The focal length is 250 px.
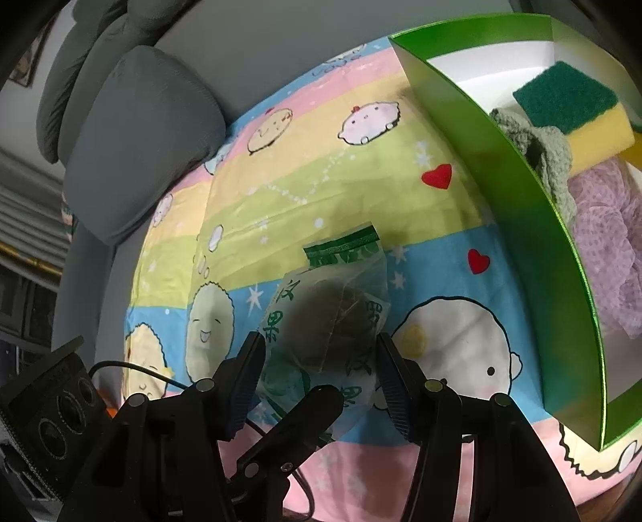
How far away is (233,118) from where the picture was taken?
1.580 feet

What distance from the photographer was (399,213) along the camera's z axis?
0.16m

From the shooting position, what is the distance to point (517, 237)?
9.5 cm

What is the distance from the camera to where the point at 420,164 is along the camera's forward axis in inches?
6.45

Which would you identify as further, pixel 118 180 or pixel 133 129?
pixel 118 180

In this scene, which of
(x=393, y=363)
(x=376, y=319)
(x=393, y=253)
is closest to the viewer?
(x=393, y=363)

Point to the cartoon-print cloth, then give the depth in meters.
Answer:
[321, 188], 0.215 meters

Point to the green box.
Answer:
(534, 225)

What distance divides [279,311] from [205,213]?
305 mm

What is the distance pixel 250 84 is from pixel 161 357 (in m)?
0.55

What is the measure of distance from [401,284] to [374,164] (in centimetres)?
10.6

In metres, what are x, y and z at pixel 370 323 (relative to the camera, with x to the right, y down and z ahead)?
(0.024, 0.022, 0.111)

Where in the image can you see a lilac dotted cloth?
[606, 249]

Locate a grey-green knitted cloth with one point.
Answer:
[538,148]

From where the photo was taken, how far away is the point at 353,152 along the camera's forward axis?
0.683 ft

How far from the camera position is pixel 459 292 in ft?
0.42

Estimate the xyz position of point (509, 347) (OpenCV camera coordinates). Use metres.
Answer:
(0.104, 0.040, 0.101)

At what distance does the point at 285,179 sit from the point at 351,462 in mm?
264

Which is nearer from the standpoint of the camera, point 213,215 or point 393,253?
point 393,253

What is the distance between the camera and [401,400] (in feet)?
0.25

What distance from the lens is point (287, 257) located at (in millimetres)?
210
